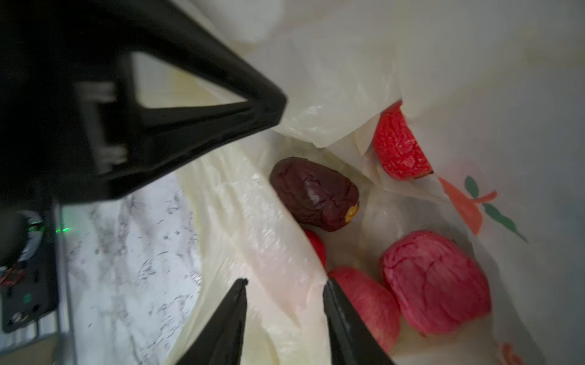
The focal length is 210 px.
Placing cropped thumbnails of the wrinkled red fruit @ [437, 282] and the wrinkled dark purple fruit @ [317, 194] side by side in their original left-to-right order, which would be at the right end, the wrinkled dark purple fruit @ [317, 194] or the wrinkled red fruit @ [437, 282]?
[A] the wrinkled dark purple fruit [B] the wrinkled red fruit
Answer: [B] the wrinkled red fruit
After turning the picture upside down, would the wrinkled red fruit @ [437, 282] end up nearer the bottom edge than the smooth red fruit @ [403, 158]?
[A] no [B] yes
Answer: [A] no
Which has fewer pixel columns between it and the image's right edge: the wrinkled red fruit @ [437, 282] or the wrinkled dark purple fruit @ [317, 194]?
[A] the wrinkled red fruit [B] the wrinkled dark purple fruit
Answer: [A] the wrinkled red fruit
